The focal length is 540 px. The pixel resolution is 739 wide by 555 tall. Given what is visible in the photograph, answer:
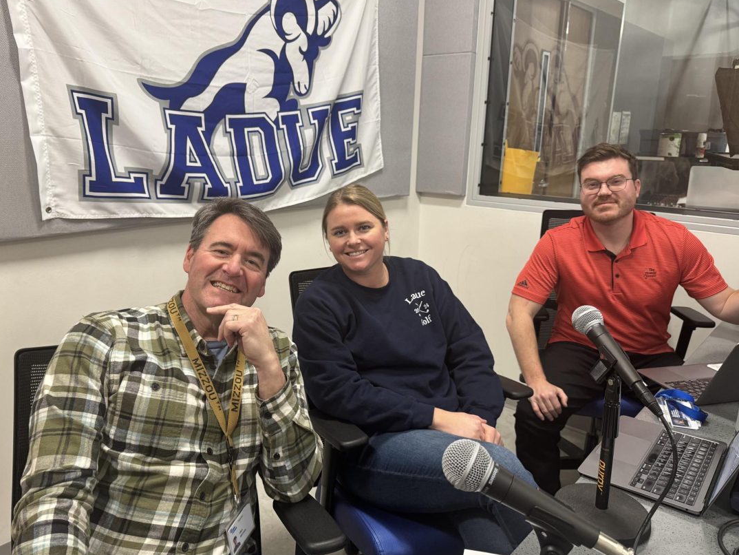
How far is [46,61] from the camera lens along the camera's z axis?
5.51 feet

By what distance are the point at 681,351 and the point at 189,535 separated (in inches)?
77.9

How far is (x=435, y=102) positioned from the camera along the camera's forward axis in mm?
3218

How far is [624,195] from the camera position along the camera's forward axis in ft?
6.71

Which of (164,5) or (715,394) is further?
(164,5)

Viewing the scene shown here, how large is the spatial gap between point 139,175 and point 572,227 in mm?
1708

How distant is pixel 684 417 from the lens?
1337mm

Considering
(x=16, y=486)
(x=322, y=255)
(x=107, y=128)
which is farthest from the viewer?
(x=322, y=255)

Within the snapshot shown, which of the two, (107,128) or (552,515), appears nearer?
(552,515)

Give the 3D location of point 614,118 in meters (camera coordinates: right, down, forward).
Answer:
(1.28, -0.83, 2.84)

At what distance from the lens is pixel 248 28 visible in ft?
7.36

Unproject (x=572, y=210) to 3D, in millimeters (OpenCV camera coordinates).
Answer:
(952, -315, 2543)

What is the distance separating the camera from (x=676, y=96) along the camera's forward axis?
2646mm

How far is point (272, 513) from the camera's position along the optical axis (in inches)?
87.8

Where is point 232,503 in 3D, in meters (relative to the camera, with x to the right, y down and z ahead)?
(-0.30, 0.50, 1.19)

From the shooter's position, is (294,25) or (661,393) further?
(294,25)

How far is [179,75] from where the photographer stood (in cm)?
204

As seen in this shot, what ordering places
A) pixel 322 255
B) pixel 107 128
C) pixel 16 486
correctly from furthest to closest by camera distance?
1. pixel 322 255
2. pixel 107 128
3. pixel 16 486

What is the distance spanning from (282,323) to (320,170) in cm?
80

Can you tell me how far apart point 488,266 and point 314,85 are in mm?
1435

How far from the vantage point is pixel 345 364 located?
5.07 feet

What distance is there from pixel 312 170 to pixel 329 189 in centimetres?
16

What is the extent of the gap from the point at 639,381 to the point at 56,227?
180 centimetres
